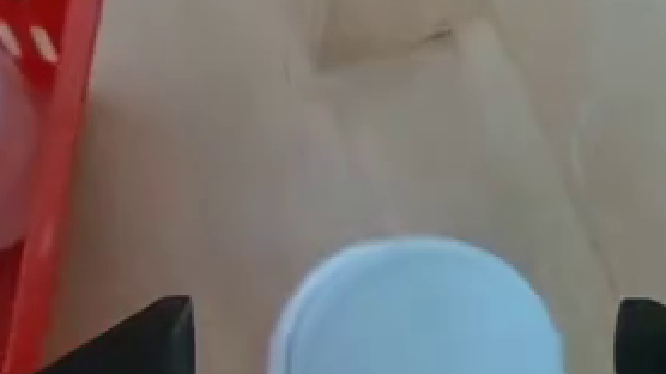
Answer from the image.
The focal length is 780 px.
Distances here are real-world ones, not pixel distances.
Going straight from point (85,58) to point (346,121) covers 7 cm.
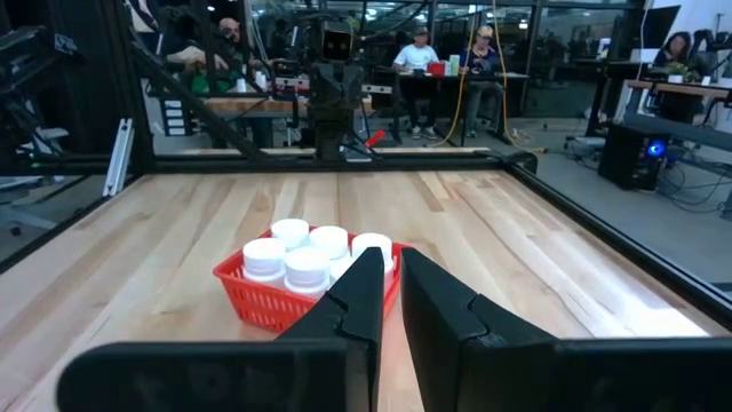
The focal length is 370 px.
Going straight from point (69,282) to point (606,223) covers 66 cm.
